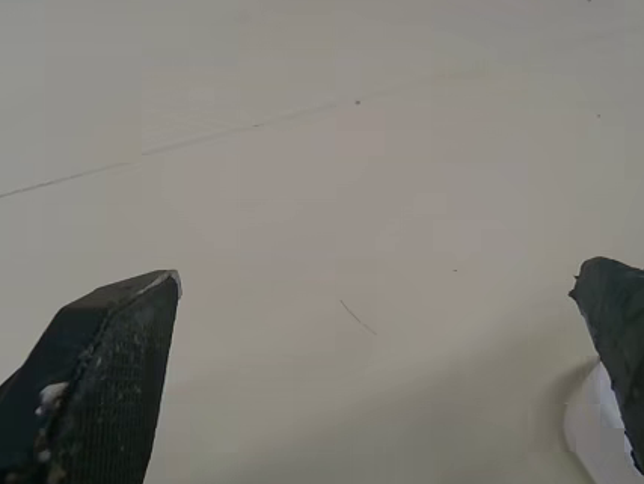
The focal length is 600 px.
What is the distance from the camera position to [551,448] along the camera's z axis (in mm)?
146

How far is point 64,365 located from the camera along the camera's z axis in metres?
0.067

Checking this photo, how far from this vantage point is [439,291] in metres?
0.179

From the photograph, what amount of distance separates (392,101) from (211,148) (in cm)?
7.8

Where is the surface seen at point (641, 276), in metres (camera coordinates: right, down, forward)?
(0.048, 0.005, 0.087)

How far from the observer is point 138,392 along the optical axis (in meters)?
0.081

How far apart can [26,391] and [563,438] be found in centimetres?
12.9

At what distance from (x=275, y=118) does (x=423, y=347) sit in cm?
12.4

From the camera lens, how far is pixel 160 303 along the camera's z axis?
9.4cm

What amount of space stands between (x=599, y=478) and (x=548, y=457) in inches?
0.48

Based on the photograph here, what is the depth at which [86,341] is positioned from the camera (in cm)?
7.0

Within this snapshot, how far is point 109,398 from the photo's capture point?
0.236 ft

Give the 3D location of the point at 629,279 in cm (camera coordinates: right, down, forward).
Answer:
(4.7, 0.6, 8.9)

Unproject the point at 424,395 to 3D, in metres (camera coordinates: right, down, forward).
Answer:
(0.027, 0.040, 0.155)

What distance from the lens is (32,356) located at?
69 millimetres

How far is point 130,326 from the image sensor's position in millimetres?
79
